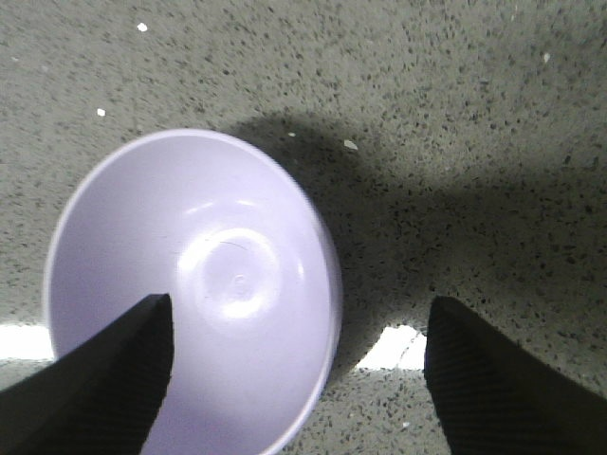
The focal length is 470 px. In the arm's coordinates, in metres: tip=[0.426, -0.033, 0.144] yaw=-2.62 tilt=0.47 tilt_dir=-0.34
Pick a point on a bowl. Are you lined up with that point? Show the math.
Bowl: at (191, 215)
Where the gripper would land: (333, 306)
Offset right in the picture ≈ -0.078 m
Offset up in the picture ≈ 0.027 m
Picture right, in the arm's axes = (cos(yaw), sin(yaw)) = (cos(-2.62), sin(-2.62)) = (-0.867, -0.498)
Picture up, in the arm's axes = (-sin(yaw), cos(yaw)) = (0.498, -0.867)
Move = offset right × picture right + offset up × picture up = -0.078 × (-0.867, -0.498) + 0.027 × (0.498, -0.867) = (0.081, 0.015) m
Goal = tip + move = (0.426, -0.033) + (0.081, 0.015) = (0.507, -0.018) m
Length of the move = √(0.081² + 0.015²) = 0.082 m
Lined up (within 0.02 m)? 0.082 ≥ 0.02, so no
